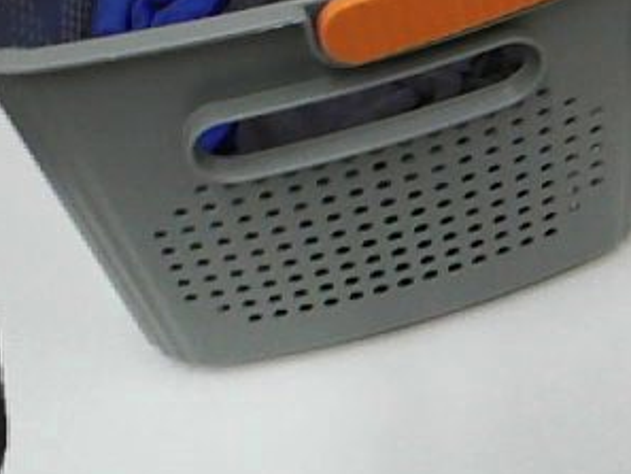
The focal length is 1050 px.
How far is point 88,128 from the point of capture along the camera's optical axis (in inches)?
13.17

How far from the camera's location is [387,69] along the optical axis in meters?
0.323

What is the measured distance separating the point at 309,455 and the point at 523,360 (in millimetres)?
94

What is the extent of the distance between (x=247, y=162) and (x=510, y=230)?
0.386ft

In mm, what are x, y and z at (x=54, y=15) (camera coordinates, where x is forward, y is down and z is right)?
(486, -103, -122)

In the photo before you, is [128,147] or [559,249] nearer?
[128,147]

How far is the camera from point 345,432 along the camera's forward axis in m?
0.434

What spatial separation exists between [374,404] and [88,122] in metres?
0.177

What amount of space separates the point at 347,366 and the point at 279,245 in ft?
0.257

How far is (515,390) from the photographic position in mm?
429

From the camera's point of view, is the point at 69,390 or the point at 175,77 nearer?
the point at 175,77

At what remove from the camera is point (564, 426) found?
416 mm

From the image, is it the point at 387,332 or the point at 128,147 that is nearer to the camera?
the point at 128,147

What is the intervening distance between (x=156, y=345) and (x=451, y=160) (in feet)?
0.525

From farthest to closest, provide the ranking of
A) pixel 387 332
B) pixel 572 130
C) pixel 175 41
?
pixel 387 332, pixel 572 130, pixel 175 41

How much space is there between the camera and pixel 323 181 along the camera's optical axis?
0.373 meters

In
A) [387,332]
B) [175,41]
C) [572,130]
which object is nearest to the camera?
[175,41]

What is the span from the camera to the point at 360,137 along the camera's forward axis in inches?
13.91

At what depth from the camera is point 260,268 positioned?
16.03 inches

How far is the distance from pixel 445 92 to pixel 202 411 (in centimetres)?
16.8

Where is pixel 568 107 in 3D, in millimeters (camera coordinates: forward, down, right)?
(369, -46, 90)

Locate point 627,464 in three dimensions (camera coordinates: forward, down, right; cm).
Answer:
(40.2, 8.3, 11.6)

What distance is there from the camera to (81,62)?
30.3cm
